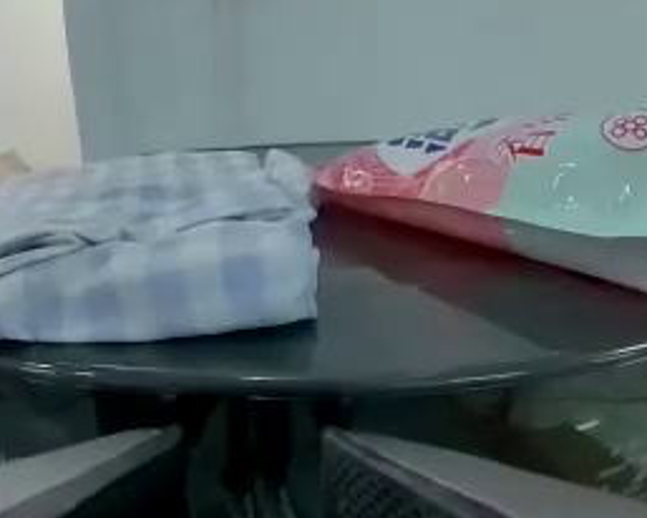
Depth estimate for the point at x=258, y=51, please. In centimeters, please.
73.6 centimeters, roughly.
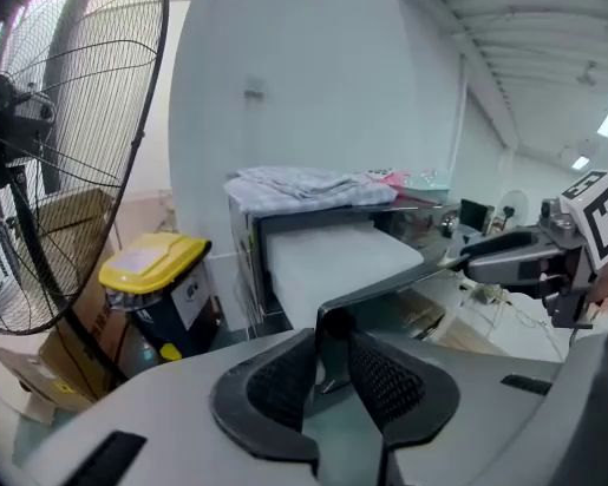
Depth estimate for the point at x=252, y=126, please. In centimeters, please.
75.8 centimeters, roughly.
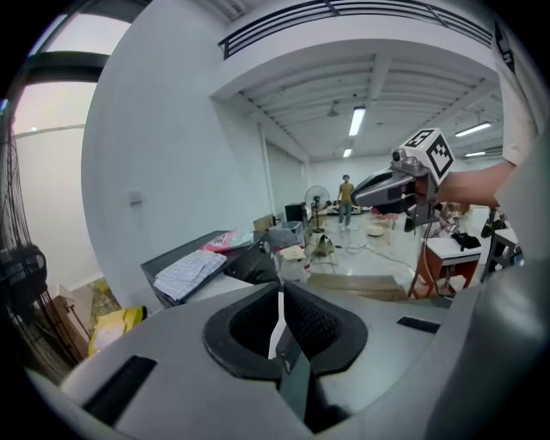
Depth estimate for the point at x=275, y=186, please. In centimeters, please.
286.9 centimeters, roughly.
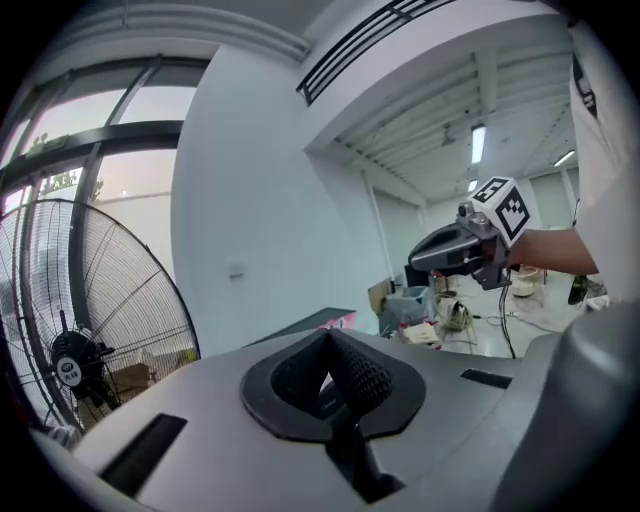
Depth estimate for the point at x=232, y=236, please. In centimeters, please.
93.3 centimeters, roughly.
